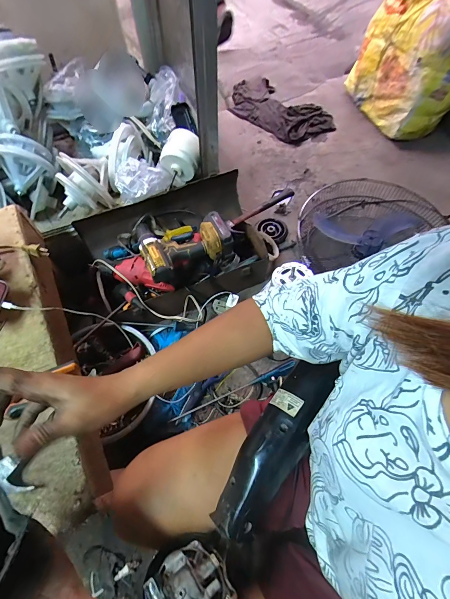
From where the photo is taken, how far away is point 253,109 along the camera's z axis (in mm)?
1399

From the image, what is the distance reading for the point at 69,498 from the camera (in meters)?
0.410

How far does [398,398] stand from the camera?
0.235 meters

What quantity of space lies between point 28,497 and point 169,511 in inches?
8.41

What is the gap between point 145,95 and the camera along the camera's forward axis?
87.7 cm

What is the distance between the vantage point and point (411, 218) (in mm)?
1010

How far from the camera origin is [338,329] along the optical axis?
307 mm

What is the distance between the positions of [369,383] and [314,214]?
849 mm

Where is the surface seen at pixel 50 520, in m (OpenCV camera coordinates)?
(-0.248, 0.315, 0.395)

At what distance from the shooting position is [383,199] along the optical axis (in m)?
1.116

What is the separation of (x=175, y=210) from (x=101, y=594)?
92.8 cm

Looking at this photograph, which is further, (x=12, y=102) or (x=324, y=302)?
(x=12, y=102)

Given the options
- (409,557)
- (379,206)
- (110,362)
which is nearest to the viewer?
(409,557)

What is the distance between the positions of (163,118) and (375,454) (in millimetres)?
954

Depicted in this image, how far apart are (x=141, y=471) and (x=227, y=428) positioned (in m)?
0.140

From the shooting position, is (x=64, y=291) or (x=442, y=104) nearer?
(x=64, y=291)

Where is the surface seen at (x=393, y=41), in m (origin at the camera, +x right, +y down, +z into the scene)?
(0.581, -0.891, 1.183)

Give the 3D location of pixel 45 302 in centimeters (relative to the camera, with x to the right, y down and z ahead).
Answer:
(-35.3, 0.8, 57.8)

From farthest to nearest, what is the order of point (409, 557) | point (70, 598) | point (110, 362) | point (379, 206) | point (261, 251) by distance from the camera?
point (379, 206), point (261, 251), point (110, 362), point (70, 598), point (409, 557)

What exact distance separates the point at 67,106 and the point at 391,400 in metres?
0.998

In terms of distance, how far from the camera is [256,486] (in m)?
0.364

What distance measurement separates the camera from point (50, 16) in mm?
924

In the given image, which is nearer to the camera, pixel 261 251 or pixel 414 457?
pixel 414 457
